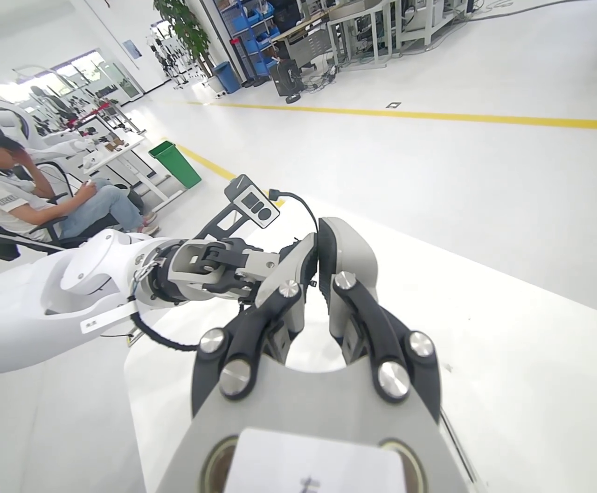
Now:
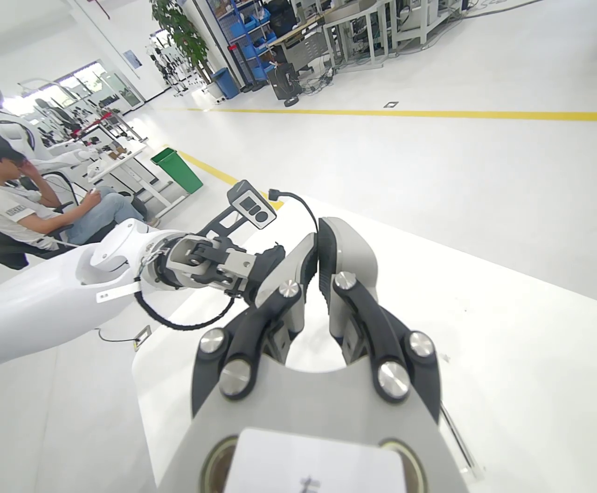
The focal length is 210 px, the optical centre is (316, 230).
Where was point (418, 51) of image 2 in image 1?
[421, 52]
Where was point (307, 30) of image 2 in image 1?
[310, 26]
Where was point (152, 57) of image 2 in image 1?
[152, 48]
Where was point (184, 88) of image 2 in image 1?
[185, 80]
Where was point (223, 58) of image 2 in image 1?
[225, 52]
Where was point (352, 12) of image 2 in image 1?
[357, 10]
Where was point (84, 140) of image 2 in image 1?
[80, 130]
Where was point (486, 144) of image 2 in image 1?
[487, 149]
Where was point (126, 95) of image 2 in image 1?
[124, 86]
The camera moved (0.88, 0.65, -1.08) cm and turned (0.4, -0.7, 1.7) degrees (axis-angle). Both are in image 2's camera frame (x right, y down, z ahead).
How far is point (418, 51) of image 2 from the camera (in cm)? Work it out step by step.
Same point in image 1: (421, 52)
Lens distortion: small
Corrected for the turn = (421, 52) rotated by (-0.4, 0.7, -1.7) degrees = (418, 50)
Shift in y = 50 - 51 = -1 px, too small to triangulate
Depth by eye: about 289.5 cm
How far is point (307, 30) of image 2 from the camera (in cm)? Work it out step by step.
Same point in image 1: (310, 26)
Lens distortion: small
Corrected for the turn = (310, 26) rotated by (-0.4, 0.7, -1.7) degrees = (307, 29)
Shift in y = 29 - 30 = -1 px, too small to triangulate
Depth by eye: about 339.3 cm
